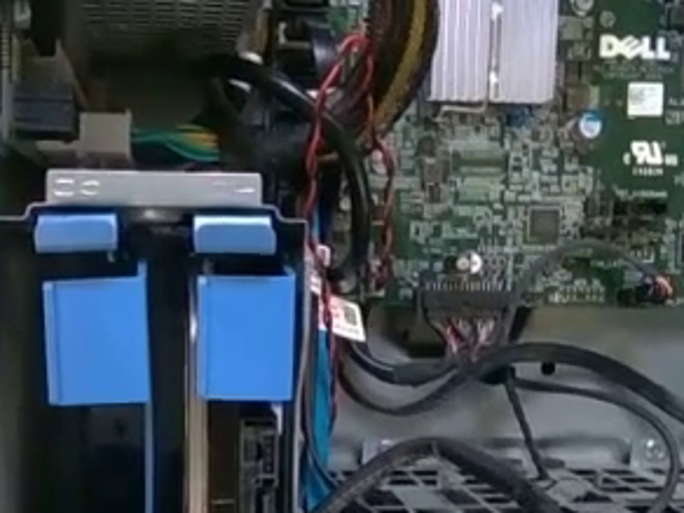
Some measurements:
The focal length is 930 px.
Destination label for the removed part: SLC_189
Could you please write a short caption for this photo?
The inside of a computer case, with blue plastic tabs, loose cables and a green circuit board.

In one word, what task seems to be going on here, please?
Disassembly

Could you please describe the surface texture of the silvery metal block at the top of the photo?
It has straight, parallel ridges running along it.

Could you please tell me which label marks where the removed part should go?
SLC_189

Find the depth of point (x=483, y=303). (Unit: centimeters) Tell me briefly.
Depth: 34.2 centimetres.

